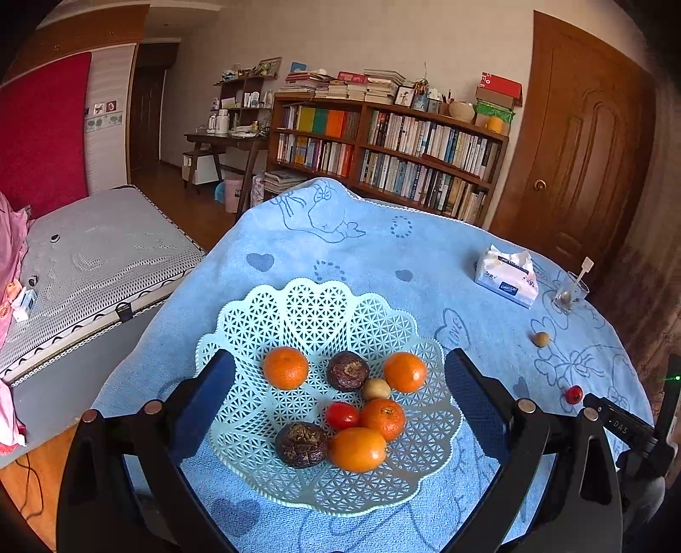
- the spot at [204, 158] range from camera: 8.2 feet
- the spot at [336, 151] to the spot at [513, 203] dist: 3.8 feet
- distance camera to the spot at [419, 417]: 0.7 feet
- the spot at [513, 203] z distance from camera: 4.0 feet
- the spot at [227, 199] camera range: 7.5 feet
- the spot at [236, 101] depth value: 7.0 feet
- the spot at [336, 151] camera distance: 5.2 feet
